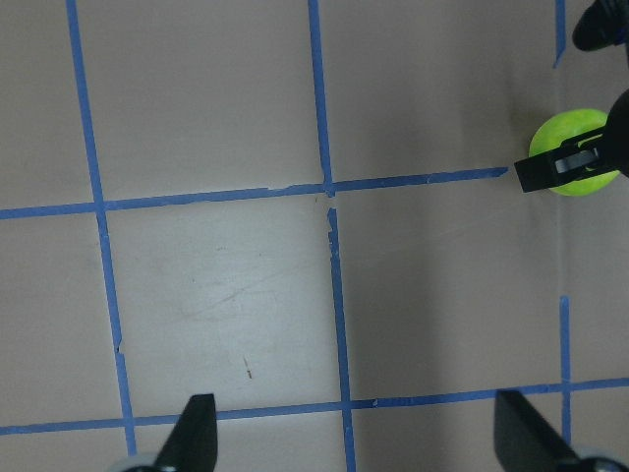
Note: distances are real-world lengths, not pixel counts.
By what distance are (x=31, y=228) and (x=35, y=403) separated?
0.632 feet

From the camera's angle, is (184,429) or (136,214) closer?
(184,429)

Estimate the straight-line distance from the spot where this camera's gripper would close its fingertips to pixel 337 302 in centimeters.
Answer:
32.4

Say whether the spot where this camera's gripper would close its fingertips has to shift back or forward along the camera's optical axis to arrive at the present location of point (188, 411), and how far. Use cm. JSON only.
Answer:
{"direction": "back", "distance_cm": 2.8}

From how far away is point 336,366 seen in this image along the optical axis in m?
0.492

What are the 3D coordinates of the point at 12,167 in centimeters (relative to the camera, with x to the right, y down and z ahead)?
(-31.3, -7.2, 46.6)

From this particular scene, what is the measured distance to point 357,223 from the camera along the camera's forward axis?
474mm

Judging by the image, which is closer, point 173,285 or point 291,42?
point 291,42

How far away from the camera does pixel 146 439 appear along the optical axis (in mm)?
502

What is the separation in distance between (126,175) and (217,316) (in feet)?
0.569

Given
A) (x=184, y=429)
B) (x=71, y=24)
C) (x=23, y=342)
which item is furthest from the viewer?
(x=23, y=342)

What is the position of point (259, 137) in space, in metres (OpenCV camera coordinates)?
(-0.058, -0.102, 0.463)

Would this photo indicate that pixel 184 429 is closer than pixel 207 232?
Yes

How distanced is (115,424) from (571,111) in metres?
0.571

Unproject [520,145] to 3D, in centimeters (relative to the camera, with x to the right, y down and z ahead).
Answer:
(20.7, -9.4, 46.3)

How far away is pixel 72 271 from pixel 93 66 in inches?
8.32

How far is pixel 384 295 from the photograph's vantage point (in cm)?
48.3

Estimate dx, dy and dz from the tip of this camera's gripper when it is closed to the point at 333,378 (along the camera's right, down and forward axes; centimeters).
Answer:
(0.5, 9.4, 33.3)

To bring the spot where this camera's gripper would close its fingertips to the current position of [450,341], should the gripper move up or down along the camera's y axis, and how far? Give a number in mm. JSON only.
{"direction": "down", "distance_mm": 54}

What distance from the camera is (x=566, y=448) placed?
11.1 centimetres

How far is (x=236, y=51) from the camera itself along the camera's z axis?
453 millimetres

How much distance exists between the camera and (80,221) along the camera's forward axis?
473 mm

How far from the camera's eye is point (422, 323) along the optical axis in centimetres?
48.6

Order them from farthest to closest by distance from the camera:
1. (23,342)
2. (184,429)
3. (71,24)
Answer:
(23,342), (71,24), (184,429)

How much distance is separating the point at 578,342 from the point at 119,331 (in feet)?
1.613

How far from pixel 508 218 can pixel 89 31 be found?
0.462m

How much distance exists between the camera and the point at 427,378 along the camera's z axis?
49.3 centimetres
